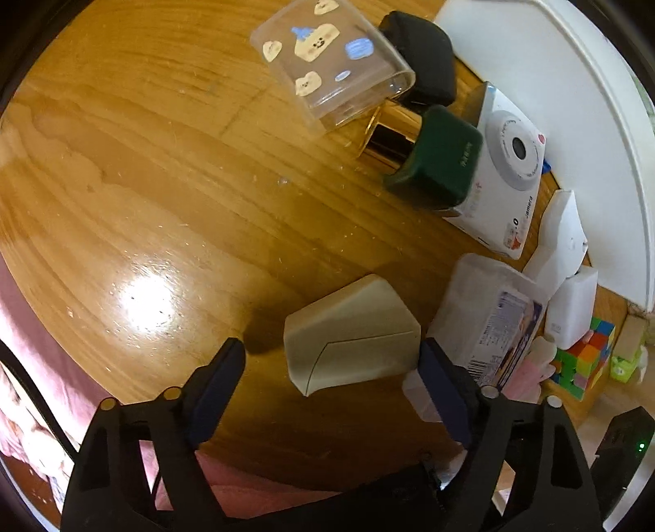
Q1. distance from point [188, 222] to point [408, 401] in m? Number only.
A1. 0.163

Q2. closer to camera: point [387, 399] or point [188, 222]?
A2. point [188, 222]

Q3. Estimate the camera's range to point [171, 332]. Report lengths in m. Number only.
A3. 0.114

Q4. Could you estimate how far point [408, 401] is from the camera in m? Number only.
A4. 0.142

Q5. What's the distance from my viewpoint to point [265, 278] in m? Number only.
A5. 0.115

Q6. Along the viewing direction, how far away is point [517, 268] in m? Number only.
A6. 0.132

Q7. Say the depth of point [437, 432]. Report lengths in m. Number only.
A7. 0.154

